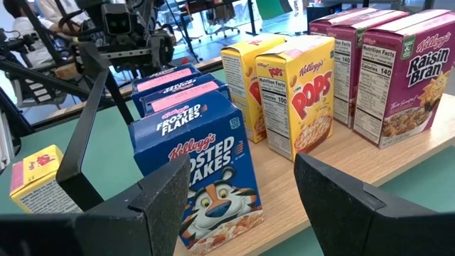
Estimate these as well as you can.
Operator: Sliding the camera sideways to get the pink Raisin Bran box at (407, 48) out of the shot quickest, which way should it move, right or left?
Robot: left
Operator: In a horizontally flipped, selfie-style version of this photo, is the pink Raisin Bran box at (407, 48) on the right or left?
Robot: left
